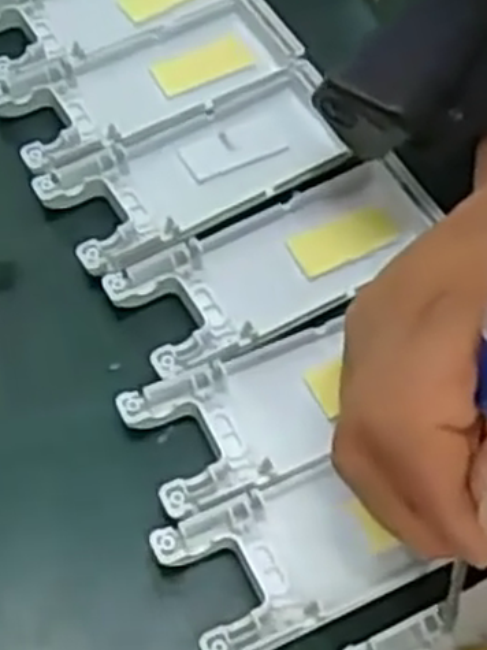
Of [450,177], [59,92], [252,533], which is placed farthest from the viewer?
[59,92]

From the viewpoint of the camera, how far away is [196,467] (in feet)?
0.958

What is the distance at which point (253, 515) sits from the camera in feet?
0.926

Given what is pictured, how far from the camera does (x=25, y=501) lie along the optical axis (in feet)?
0.916

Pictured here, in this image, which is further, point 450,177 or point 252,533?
point 450,177

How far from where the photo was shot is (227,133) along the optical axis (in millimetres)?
346

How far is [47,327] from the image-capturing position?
31.0cm

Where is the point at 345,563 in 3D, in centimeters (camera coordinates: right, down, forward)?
(2.7, 6.5, 27.9)

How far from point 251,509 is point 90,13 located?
0.194 meters

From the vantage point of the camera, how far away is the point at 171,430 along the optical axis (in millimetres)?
294

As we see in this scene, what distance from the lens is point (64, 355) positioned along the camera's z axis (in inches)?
12.02

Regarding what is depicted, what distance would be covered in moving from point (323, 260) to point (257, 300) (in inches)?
1.02

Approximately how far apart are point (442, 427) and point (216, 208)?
0.446 feet

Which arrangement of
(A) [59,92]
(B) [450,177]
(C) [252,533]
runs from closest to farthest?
(C) [252,533], (B) [450,177], (A) [59,92]

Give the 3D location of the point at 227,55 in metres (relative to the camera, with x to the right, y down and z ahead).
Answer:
(-0.006, -0.096, 0.365)

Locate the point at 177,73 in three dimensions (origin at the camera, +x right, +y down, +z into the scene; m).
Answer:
(-0.023, -0.088, 0.359)

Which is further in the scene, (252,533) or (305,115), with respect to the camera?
(305,115)

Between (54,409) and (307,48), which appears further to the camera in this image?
(307,48)

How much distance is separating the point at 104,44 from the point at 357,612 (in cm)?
21.2

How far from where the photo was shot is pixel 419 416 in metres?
0.219

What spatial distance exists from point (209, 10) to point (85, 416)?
0.538 feet

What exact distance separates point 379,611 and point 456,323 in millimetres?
90

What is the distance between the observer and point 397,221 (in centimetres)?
33.2
